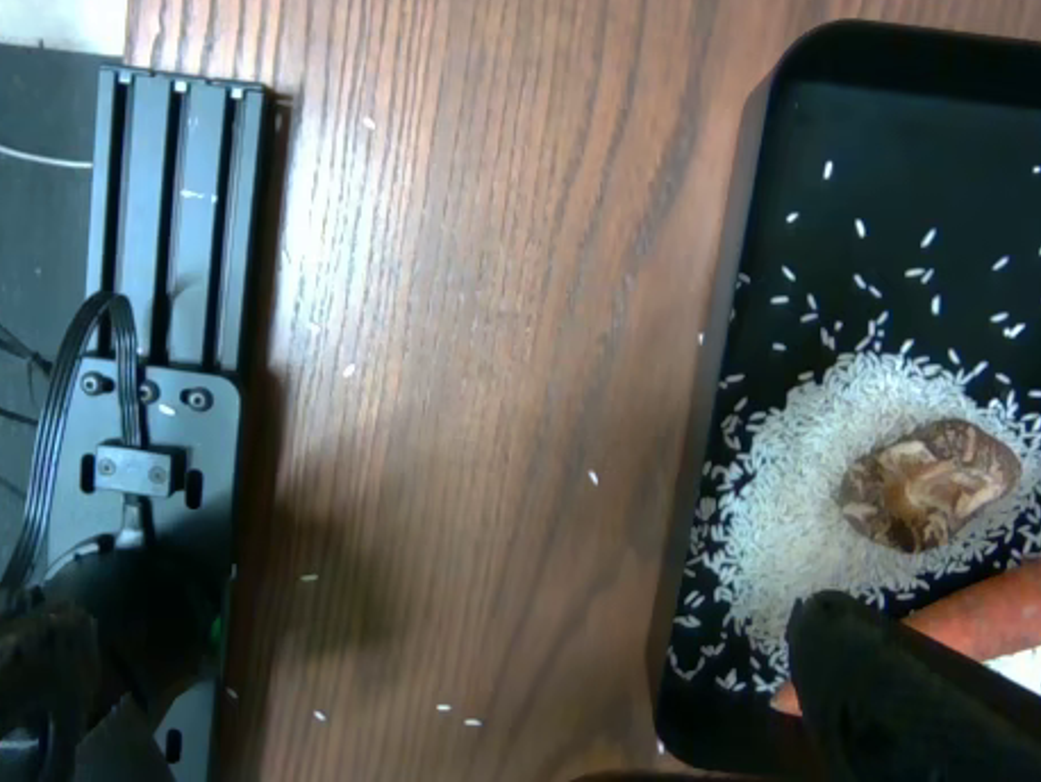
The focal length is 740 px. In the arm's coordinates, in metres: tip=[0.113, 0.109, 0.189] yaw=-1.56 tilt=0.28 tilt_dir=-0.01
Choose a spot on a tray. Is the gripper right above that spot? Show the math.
Tray: pixel (980, 142)
Spot straight below the gripper: (438, 370)
Gap right in the picture: about 0.199 m
Gap up in the picture: about 0.090 m
Picture right, in the arm's axes = (cos(yaw), sin(yaw)) = (cos(-1.56), sin(-1.56)) = (0.011, -1.000)
Picture up, in the arm's axes = (-sin(yaw), cos(yaw)) = (1.000, 0.011)
Move = gap right * picture right + gap up * picture up = 0.199 * (0.011, -1.000) + 0.090 * (1.000, 0.011) = (0.092, -0.198) m
New position = tip + move = (0.113, 0.109) + (0.092, -0.198) = (0.205, -0.089) m
Length of the move = sqrt(0.092^2 + (-0.198)^2) = 0.218 m
Lined up (within 0.02 m)? 0.218 >= 0.02, so no
